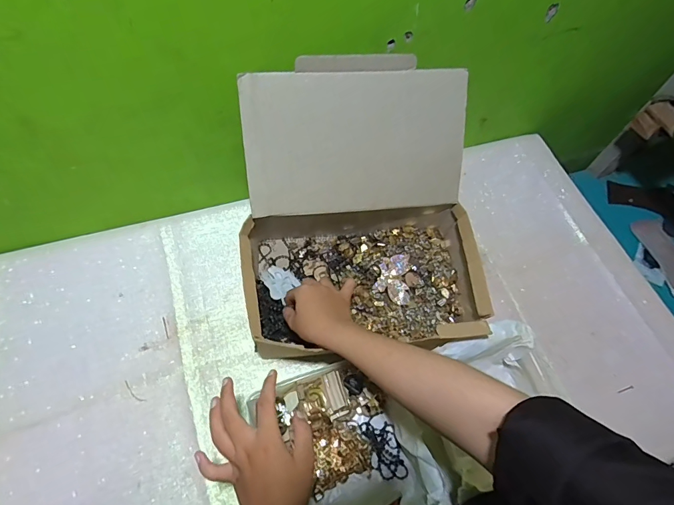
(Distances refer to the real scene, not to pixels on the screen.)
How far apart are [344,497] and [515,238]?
0.50m

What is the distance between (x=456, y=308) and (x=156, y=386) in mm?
456

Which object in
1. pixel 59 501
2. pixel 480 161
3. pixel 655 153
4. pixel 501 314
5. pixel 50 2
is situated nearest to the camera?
pixel 50 2

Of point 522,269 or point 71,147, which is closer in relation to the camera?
point 71,147

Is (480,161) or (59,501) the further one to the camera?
(480,161)

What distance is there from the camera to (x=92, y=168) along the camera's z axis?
54.9 cm

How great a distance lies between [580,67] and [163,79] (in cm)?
75.5

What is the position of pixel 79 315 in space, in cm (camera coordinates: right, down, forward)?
(-39.2, 9.6, 59.1)

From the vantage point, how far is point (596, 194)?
928mm

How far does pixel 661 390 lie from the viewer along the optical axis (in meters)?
0.58

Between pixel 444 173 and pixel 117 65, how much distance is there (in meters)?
0.44

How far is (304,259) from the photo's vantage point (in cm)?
64.4

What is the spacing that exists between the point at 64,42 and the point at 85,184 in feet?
0.73

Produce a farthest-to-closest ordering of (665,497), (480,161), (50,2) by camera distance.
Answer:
1. (480,161)
2. (50,2)
3. (665,497)

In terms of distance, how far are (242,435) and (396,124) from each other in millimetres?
443

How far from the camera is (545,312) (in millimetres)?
644

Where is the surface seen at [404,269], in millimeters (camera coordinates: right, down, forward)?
(109, 27, 624)

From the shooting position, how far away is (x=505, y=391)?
34.3 cm

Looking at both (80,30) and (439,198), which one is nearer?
(80,30)

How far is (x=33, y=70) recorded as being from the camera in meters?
0.41

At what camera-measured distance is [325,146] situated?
0.56m

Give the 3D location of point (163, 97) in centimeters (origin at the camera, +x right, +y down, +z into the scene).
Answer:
(-21.6, -19.3, 48.4)

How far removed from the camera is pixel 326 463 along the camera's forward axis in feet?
1.59
